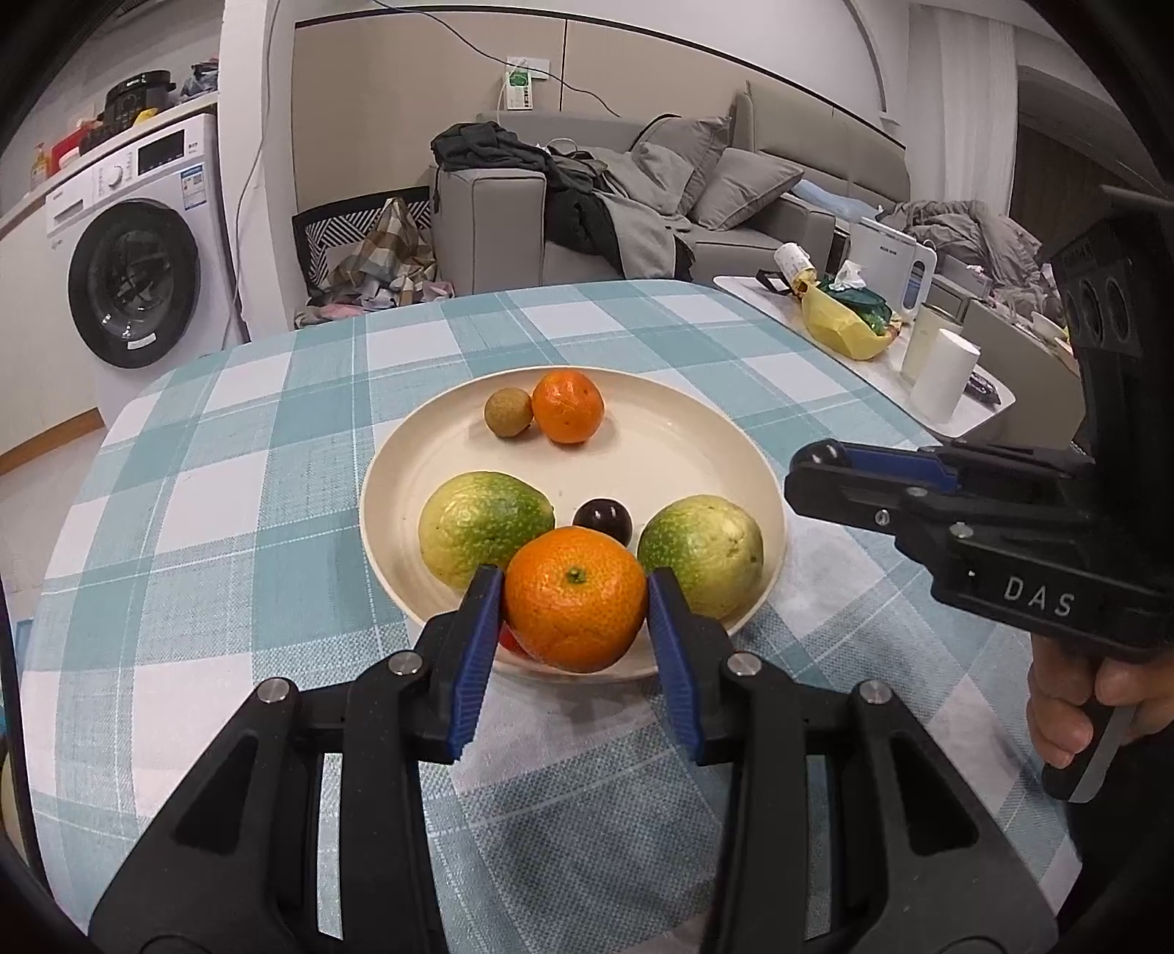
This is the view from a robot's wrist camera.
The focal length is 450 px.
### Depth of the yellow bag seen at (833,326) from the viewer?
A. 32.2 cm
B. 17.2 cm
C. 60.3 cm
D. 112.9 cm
C

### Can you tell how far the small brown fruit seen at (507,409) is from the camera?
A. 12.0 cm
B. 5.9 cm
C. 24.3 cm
C

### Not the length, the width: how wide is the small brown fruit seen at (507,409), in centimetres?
2.6 cm

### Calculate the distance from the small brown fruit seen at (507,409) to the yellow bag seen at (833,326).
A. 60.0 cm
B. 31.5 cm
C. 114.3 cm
A

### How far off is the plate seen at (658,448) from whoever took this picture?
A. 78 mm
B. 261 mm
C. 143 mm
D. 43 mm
B

